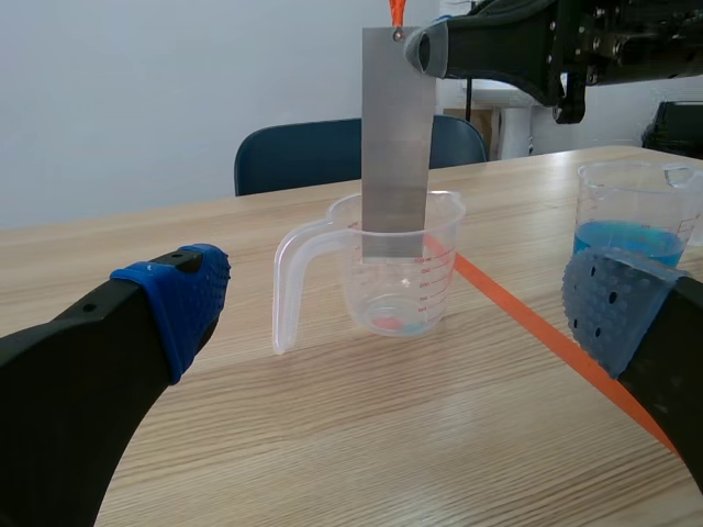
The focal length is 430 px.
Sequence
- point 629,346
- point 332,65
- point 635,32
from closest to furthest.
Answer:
1. point 629,346
2. point 635,32
3. point 332,65

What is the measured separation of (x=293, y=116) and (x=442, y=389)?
4.430ft

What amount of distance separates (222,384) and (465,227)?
0.324 m

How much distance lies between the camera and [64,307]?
14.52 inches

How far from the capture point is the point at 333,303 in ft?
1.165

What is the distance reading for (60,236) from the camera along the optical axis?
52.3 centimetres

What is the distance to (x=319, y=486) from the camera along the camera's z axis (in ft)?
0.674

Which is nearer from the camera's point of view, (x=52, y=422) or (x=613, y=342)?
(x=52, y=422)

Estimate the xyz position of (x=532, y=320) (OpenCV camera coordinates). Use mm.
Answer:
(132, 36, 321)

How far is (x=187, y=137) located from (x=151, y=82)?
156 millimetres

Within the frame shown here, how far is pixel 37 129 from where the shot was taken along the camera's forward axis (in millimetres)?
850

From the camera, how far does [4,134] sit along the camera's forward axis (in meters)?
0.809

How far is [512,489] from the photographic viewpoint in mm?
200

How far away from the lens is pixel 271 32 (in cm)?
129.0

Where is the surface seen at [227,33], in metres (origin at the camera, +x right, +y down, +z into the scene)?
(-0.347, -0.649, 1.166)

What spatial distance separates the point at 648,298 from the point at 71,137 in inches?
43.00

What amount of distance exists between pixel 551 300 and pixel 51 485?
0.348m

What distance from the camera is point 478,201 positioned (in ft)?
1.857

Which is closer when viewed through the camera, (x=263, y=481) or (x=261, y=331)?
(x=263, y=481)

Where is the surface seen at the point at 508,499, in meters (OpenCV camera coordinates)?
(0.070, 0.104, 0.196)

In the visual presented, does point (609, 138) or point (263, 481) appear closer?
point (263, 481)

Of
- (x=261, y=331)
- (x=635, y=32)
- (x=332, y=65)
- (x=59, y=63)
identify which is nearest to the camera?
(x=635, y=32)

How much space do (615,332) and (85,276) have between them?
0.462 m
